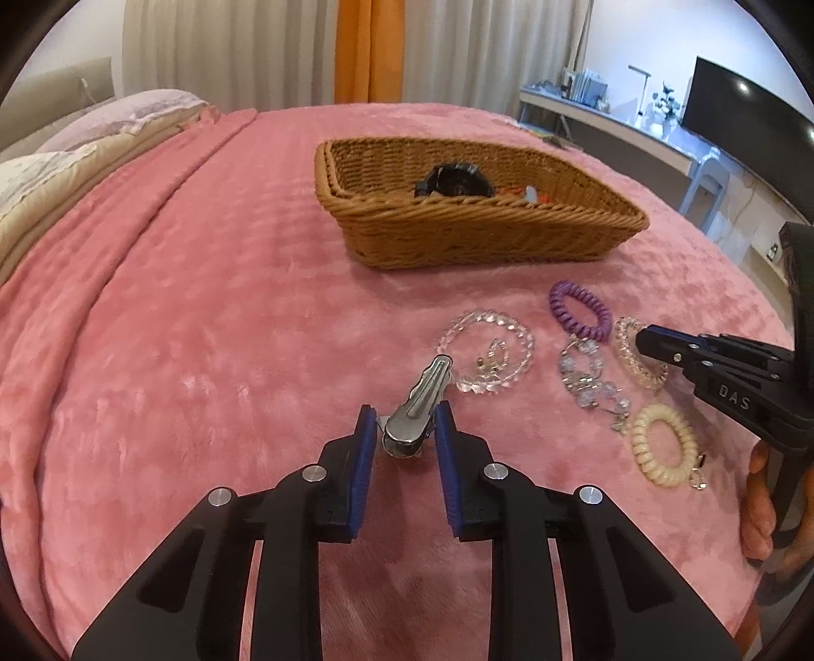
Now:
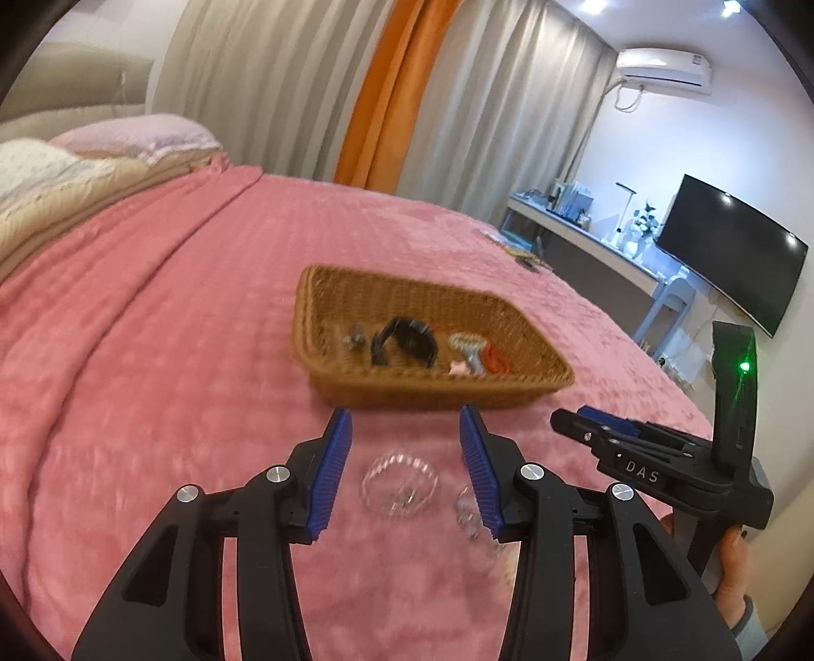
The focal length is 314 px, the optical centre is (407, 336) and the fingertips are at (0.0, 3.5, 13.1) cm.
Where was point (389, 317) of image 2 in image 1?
[429, 172]
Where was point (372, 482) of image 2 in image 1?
[449, 351]
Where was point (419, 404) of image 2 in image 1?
[486, 259]
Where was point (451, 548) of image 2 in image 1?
[569, 426]
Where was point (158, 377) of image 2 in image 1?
[165, 297]
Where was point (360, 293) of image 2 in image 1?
[389, 160]
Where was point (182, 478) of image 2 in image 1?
[196, 402]
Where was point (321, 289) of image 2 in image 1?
[343, 162]
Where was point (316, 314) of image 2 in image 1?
[342, 183]
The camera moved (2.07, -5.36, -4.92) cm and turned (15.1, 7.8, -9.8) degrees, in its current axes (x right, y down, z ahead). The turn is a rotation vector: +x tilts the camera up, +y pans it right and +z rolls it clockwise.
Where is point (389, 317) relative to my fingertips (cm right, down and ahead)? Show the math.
Match in image 1: (429, 172)
Lens distortion: too large to triangulate
Depth ≈ 39.0 cm
Right of the camera ≈ -2.1 cm
Down from the camera ≈ -2.5 cm
From the fingertips = (right, down, depth) − fingertips = (-2.1, -2.5, 39.0) − (0.0, 3.5, 13.1) = (-2.1, -6.0, 25.9) cm
Between the fingers? no
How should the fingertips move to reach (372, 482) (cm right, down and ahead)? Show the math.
Match in image 1: (449, 351)
Lens distortion: too large to triangulate
Depth ≈ 21.2 cm
Right of the camera ≈ -2.6 cm
Down from the camera ≈ 10.7 cm
From the fingertips = (right, down, depth) − fingertips = (-2.6, 10.7, 21.2) − (0.0, 3.5, 13.1) = (-2.6, 7.2, 8.1) cm
Between the fingers? no
